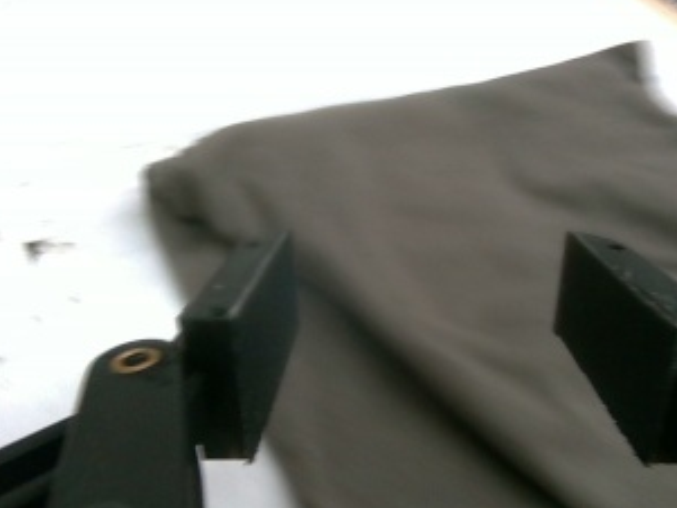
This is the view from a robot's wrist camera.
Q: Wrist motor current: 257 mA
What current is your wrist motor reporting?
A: 257 mA
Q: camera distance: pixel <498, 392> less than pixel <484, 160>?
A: yes
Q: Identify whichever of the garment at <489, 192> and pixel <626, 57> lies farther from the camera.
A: pixel <626, 57>
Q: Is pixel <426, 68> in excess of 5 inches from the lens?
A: yes
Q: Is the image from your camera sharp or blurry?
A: It's rather blurry, with soft edges and little fine detail.
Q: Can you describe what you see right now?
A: A folded dark grey-brown cloth lies on a white, slightly marked surface, with the two black jaws of my gripper in front of it.
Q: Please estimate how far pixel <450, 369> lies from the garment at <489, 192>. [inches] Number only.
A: 3.8
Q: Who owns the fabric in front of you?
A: I can't tell from the image.
